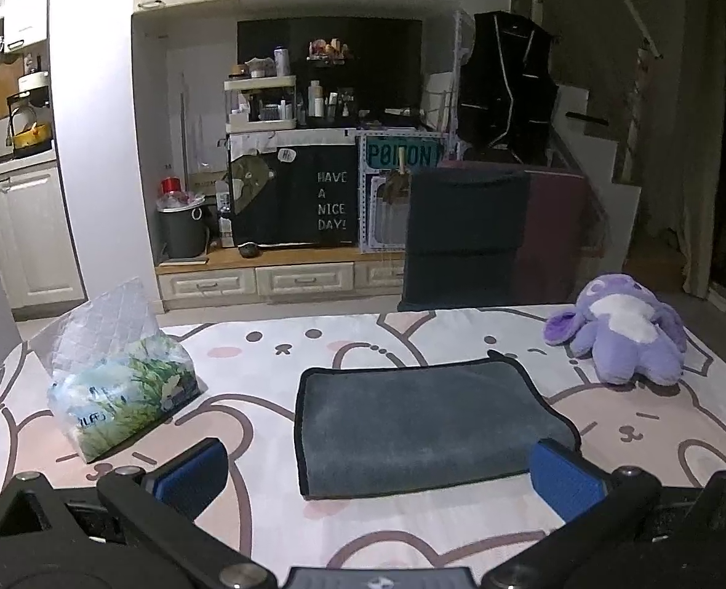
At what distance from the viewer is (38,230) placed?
6.263ft

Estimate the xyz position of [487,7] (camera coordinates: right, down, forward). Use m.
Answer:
(0.533, -1.294, 1.703)

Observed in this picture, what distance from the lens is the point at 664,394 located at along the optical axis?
1.750 ft

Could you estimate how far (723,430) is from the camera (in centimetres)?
45.6

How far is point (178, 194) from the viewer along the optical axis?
2.112 metres

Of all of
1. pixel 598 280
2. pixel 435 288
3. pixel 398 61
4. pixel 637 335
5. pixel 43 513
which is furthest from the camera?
pixel 398 61

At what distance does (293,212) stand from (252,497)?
188.1 cm

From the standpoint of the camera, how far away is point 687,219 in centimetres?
246.9

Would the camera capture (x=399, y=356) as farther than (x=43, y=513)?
Yes

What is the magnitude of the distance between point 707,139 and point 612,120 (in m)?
0.934

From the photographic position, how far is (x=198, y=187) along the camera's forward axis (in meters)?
2.324

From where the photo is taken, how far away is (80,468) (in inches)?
16.18

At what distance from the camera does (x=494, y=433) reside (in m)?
0.458

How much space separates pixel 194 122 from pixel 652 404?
94.12 inches

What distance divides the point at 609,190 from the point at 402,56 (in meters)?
1.309

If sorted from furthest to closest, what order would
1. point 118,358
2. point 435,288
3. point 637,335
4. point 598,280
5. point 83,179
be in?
point 83,179 > point 435,288 > point 598,280 > point 637,335 > point 118,358

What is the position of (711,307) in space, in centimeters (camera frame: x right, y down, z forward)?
(223.3, 3.0, 233.8)

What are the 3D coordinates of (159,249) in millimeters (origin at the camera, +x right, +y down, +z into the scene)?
(-1009, -239, 2121)

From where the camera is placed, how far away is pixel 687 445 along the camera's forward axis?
0.442m

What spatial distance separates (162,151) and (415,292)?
5.181 ft

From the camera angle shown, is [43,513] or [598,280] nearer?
[43,513]

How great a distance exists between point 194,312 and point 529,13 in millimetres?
2180

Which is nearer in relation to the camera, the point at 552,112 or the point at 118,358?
the point at 118,358
